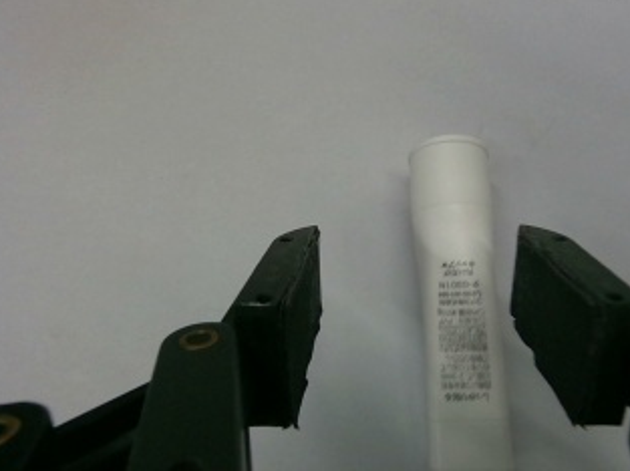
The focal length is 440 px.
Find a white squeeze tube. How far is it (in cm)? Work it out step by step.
Location: (457, 312)
Opposite edges: (424, 307), (494, 302)
Span in the image = √((494 - 424)² + (307 - 302)²) = 70 px
True span ≈ 1.9 cm
Depth = focal length · true span / span in the image = 440 · 1.9 / 70 = 11.9 cm
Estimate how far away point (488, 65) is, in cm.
16.1
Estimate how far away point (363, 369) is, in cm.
13.0
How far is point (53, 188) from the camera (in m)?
0.16
